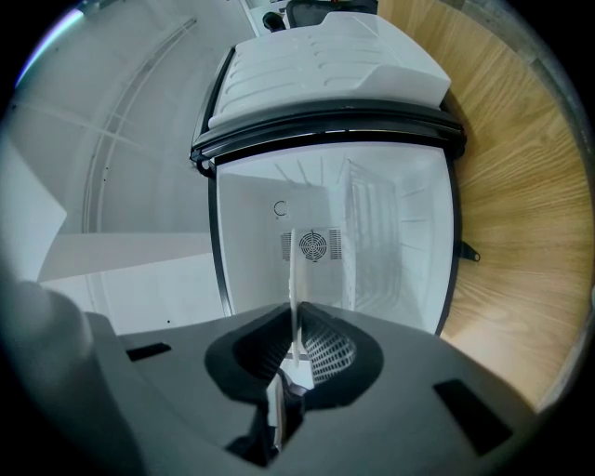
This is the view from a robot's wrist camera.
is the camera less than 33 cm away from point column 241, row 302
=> Yes
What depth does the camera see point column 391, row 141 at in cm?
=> 17.4 cm, roughly.
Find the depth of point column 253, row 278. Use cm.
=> Looks like 31.4 cm.
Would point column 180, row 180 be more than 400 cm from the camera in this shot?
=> No
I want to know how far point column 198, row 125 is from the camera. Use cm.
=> The depth is 17.2 cm.
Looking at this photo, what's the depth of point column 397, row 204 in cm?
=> 33.9 cm from the camera.
